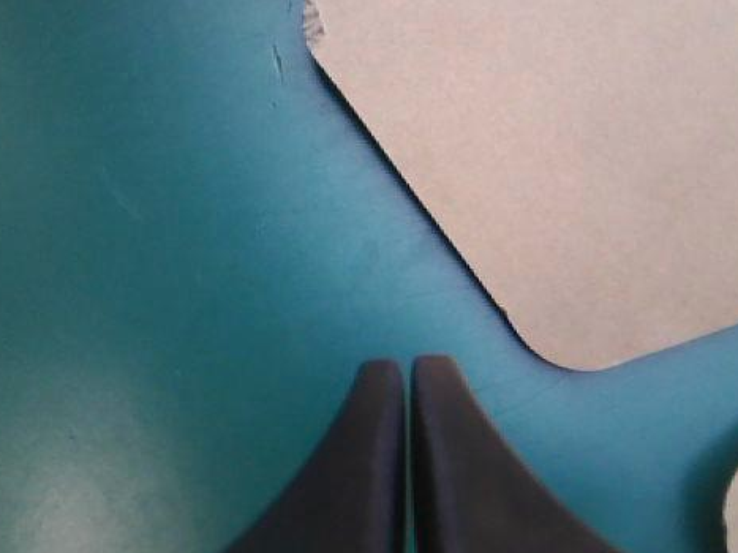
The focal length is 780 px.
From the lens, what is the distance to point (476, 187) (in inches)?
7.94

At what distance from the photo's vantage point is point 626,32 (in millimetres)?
204

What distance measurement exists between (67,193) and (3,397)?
0.173 ft

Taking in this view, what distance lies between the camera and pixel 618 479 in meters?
0.193

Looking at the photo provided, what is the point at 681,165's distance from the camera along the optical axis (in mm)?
200

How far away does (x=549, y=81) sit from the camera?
204 mm

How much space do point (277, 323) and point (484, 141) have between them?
71 mm

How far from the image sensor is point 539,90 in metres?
0.204

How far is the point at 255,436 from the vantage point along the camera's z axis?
19.7 cm

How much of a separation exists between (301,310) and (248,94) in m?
0.060

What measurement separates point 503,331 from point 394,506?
0.386ft

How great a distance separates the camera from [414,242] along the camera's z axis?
0.201 m

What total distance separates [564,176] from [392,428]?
0.124 meters

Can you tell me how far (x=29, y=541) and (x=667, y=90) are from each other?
0.640ft

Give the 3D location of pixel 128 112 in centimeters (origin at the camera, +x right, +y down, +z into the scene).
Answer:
(-6.4, -4.4, 20.8)

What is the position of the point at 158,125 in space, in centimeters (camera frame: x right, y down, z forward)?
(-5.5, -4.0, 20.7)

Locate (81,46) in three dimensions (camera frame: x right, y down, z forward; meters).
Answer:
(-0.077, -0.062, 0.210)

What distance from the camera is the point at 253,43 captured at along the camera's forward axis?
0.684 feet
